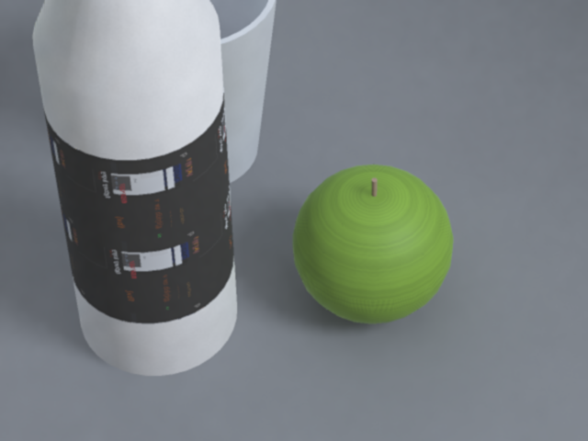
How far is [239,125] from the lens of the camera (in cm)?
89.7

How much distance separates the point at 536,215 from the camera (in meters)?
0.915

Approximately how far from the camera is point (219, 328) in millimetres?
851

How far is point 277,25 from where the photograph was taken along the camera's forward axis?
1.008 m

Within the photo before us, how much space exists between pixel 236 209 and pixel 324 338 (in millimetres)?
94

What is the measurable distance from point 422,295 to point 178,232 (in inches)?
5.01

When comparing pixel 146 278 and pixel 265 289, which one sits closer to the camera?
pixel 146 278

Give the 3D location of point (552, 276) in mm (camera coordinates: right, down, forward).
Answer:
(127, 27, 889)

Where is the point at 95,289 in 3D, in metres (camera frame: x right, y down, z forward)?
(-0.090, 0.031, 0.816)

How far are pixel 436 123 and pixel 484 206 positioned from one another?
62 millimetres

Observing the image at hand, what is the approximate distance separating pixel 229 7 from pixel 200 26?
0.644ft

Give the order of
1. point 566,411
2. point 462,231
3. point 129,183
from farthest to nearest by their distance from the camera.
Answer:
point 462,231 → point 566,411 → point 129,183

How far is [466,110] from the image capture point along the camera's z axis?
3.160 feet

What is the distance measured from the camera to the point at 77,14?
702 millimetres

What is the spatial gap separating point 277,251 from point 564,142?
166 millimetres

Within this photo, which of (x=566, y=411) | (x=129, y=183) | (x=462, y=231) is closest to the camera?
(x=129, y=183)

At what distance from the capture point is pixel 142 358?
0.843 m

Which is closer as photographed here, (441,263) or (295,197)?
(441,263)

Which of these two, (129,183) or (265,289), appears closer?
(129,183)

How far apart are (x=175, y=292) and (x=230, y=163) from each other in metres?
0.127

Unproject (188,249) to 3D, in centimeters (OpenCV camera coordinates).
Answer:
(-4.6, 1.3, 79.2)

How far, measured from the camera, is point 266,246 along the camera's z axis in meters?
0.904

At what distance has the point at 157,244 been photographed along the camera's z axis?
2.564ft
